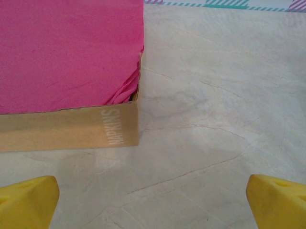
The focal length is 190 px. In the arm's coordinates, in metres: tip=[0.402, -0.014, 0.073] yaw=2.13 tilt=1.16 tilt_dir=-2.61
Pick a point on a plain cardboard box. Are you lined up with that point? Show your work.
Plain cardboard box: pixel (72, 129)
Spot straight below the gripper: (146, 212)
Gap right in the picture: about -0.055 m
Gap up in the picture: about 0.046 m
Picture right, in the arm's axes = (cos(yaw), sin(yaw)) = (cos(2.13), sin(2.13)) = (-0.531, 0.848)
Picture up, in the arm's axes = (-sin(yaw), cos(yaw)) = (-0.848, -0.531)
Move = gap right * picture right + gap up * picture up = -0.055 * (-0.531, 0.848) + 0.046 * (-0.848, -0.531) = (-0.010, -0.071) m
Goal = tip + move = (0.402, -0.014) + (-0.010, -0.071) = (0.392, -0.085) m
Distance to move = sqrt((-0.010)^2 + (-0.071)^2) = 0.072 m
Lined up (within 0.02 m)? 0.072 >= 0.02, so no
